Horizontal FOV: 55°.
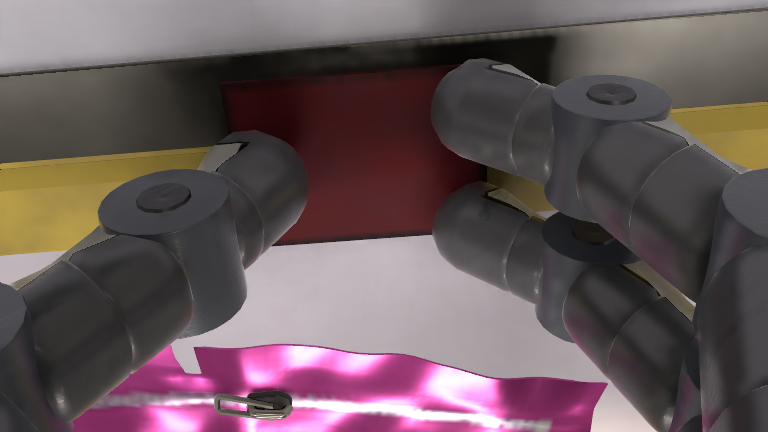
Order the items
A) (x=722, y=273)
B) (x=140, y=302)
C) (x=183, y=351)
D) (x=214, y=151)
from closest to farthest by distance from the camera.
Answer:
(x=722, y=273) < (x=140, y=302) < (x=214, y=151) < (x=183, y=351)

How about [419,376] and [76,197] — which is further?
[419,376]

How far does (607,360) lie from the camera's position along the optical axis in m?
0.103

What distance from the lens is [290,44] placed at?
12.5 cm

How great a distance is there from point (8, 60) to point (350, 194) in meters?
0.063

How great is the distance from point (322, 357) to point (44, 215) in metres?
0.063

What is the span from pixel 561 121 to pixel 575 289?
25 mm

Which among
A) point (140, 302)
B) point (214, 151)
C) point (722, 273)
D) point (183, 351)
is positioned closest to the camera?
point (722, 273)

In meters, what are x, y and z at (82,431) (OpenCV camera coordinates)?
(-0.069, 0.049, 0.169)

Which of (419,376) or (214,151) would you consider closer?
(214,151)

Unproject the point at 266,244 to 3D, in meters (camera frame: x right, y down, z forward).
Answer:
(-0.019, 0.005, 0.117)

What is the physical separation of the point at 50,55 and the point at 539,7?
0.083 metres

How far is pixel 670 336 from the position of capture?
0.311ft

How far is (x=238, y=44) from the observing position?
12.5cm

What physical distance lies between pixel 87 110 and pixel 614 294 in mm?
93

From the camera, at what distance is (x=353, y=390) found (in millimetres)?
165

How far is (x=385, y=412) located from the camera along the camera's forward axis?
16.8cm

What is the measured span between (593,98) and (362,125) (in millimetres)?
44

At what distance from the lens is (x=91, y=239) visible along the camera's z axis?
10.0cm

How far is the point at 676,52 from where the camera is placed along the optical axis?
4.98 inches

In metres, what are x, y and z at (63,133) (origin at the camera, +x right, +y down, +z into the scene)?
(-0.057, -0.015, 0.131)

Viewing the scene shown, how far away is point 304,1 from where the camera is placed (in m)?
0.121
